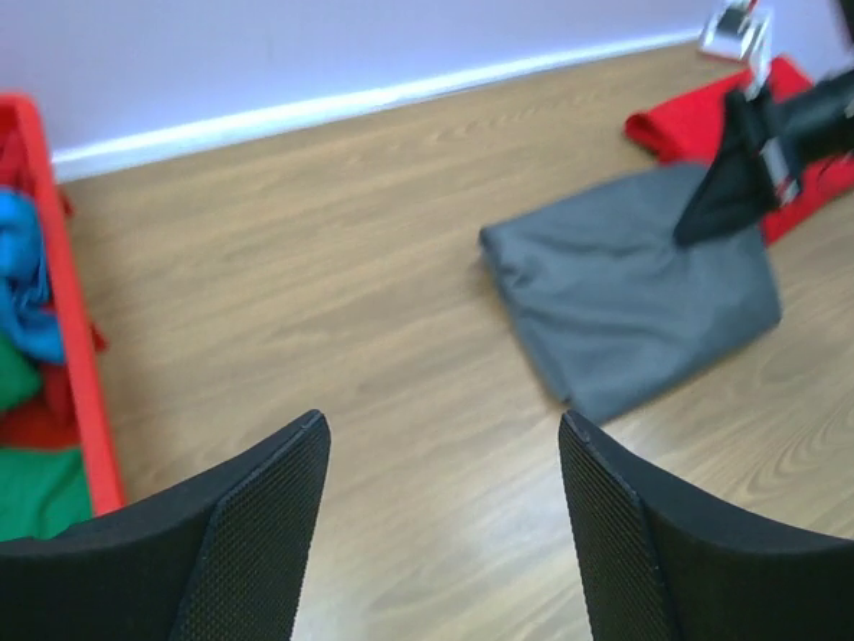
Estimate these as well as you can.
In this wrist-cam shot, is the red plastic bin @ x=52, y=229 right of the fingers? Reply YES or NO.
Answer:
NO
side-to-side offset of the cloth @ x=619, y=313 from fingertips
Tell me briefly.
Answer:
Something like 13.6 cm to the right.
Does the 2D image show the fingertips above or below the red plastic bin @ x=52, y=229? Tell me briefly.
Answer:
The fingertips appear below the red plastic bin @ x=52, y=229 in the 2D image.
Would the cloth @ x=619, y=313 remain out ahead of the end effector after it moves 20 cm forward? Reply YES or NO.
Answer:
YES
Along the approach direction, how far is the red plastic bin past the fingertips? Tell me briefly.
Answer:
23.3 cm or so.
